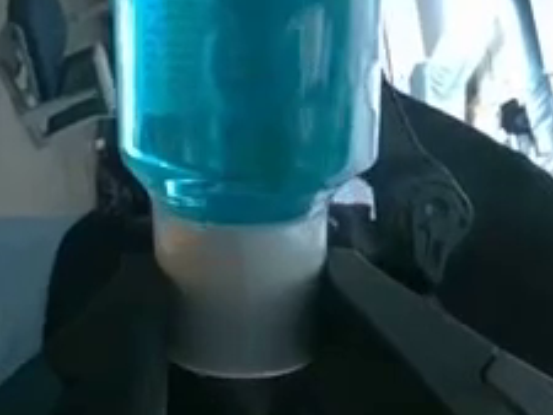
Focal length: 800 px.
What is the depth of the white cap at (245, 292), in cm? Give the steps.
Physical size ~ 1.7 cm
Edges: (175, 292), (318, 292)
Size in pixels = 318 - 175 = 143 px
Distance from the camera = focal length * physical size / size in pixels = 800 * 1.7 / 143 = 9.5 cm
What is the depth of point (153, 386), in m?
0.080
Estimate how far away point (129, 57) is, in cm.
9.4
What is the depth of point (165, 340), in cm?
8.9
